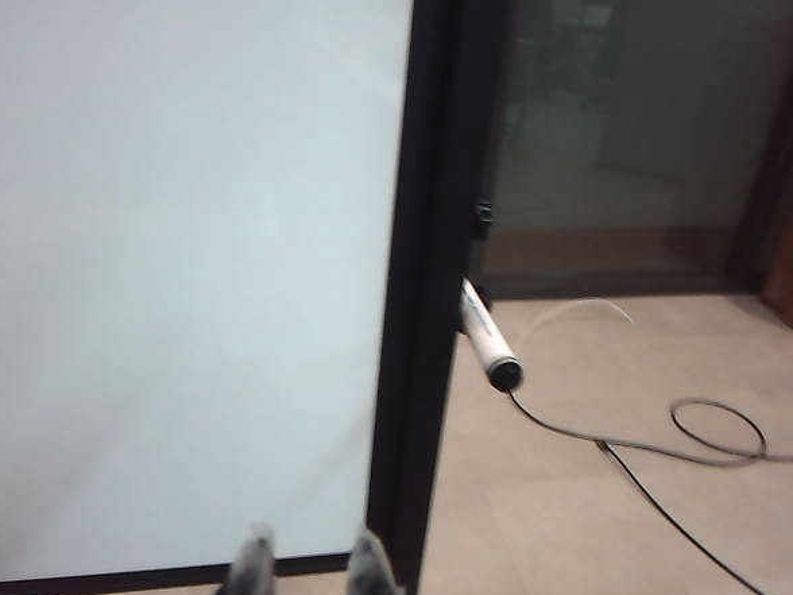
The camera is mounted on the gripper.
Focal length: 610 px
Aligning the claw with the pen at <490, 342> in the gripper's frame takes 6.1 centimeters right and 7.7 centimeters down.
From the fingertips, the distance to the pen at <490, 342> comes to 19.7 centimeters.
